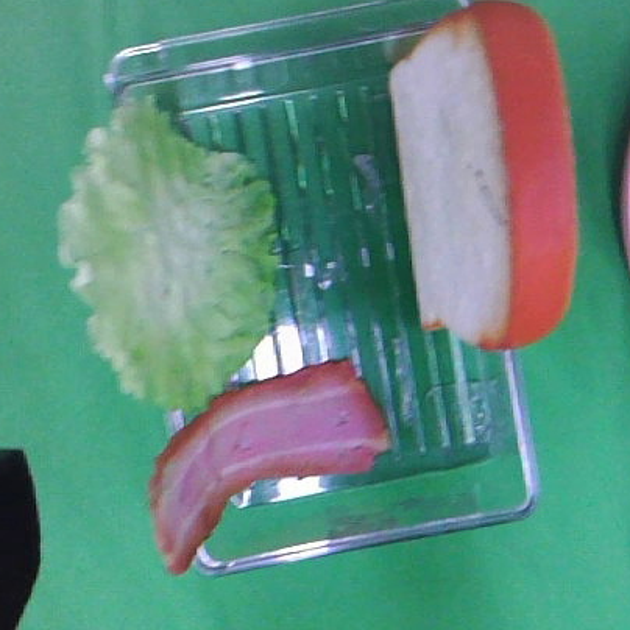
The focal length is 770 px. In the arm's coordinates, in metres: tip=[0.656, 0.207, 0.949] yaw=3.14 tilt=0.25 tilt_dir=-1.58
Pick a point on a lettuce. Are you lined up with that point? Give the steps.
Lettuce: pixel (170, 270)
Spot straight below the gripper: (335, 315)
Error right in the image ~ -0.064 m
Error up in the image ~ 0.022 m
Image right, in the arm's axes = (cos(yaw), sin(yaw)) = (cos(3.14), sin(3.14)) = (-1.000, 0.002)
Image up, in the arm's axes = (-sin(yaw), cos(yaw)) = (-0.002, -1.000)
Move = error right * image right + error up * image up = -0.064 * (-1.000, 0.002) + 0.022 * (-0.002, -1.000) = (0.064, -0.022) m
New position = tip + move = (0.656, 0.207) + (0.064, -0.022) = (0.720, 0.185) m
Distance to move = sqrt(0.064**2 + (-0.022)**2) = 0.068 m
Lined up (within 0.02 m)? 0.068 >= 0.02, so no
